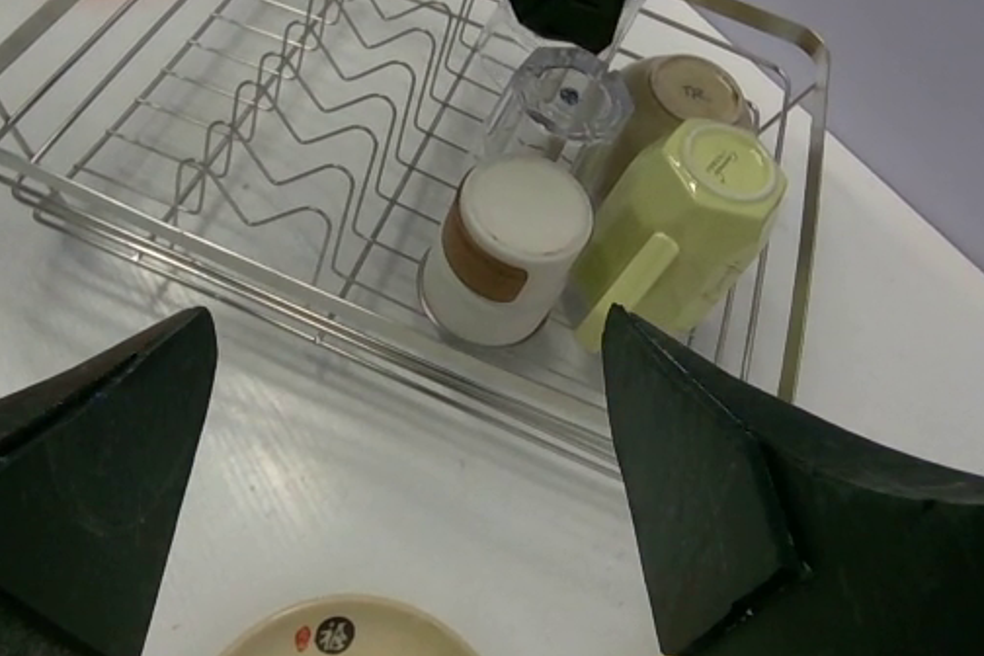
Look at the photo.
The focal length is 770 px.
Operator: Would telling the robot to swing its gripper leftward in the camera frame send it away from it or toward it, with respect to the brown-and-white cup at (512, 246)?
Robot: away from it
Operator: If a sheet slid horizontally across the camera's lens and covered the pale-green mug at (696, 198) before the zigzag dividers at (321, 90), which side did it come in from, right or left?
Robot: right
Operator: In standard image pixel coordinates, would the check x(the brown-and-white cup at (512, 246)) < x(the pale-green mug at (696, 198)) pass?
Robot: yes
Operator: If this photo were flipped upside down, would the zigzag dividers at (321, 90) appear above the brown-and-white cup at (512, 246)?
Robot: no
